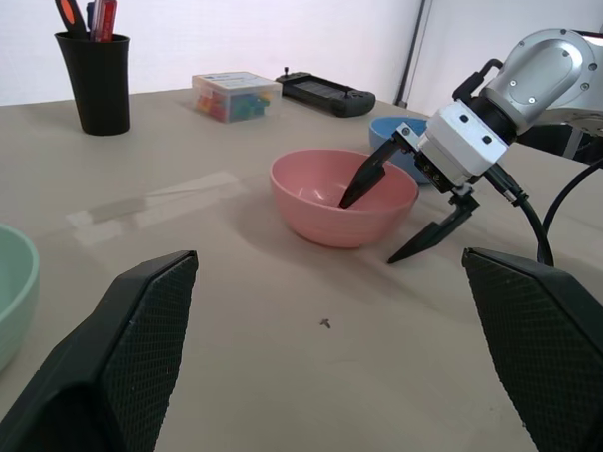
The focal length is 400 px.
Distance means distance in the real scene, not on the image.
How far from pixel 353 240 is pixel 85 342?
278 mm

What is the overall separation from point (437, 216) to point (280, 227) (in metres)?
0.166

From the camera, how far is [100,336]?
0.203 ft

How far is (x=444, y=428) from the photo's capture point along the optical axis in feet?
0.672

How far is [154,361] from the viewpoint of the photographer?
72 mm

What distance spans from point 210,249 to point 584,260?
1.117ft

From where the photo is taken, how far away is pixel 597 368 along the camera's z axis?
2.38 inches

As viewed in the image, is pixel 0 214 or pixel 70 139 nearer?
pixel 0 214

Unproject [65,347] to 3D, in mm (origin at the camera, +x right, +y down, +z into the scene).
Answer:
(-37, 19, 61)

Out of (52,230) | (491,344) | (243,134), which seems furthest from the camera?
(243,134)

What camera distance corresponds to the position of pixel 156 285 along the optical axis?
0.075 m

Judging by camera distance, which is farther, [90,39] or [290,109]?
[290,109]

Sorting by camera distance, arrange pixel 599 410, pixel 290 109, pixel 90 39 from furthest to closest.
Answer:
pixel 290 109 > pixel 90 39 > pixel 599 410

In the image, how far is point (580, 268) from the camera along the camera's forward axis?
0.352m

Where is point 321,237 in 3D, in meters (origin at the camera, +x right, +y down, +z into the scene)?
(0.017, 0.010, 0.331)

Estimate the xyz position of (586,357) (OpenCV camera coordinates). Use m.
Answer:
(0.045, 0.021, 0.062)

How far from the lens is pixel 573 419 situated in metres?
0.064

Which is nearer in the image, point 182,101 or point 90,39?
point 90,39

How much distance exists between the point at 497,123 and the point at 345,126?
408 mm

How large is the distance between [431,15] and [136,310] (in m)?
1.635

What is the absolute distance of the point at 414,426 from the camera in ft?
0.670

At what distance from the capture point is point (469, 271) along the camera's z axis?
102 millimetres
